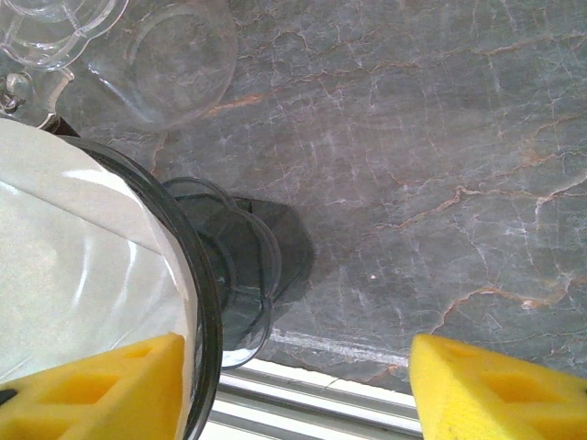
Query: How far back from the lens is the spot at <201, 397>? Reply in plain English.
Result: The z-distance from the camera to the spot at <201, 397> is 8.9 centimetres.
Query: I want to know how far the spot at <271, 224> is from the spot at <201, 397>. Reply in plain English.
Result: The vector from the spot at <271, 224> to the spot at <201, 397> has a length of 17.8 centimetres.
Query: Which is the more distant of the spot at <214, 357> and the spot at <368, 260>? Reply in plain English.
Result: Ranking the spot at <214, 357> and the spot at <368, 260> by depth, the farther comes out as the spot at <368, 260>.
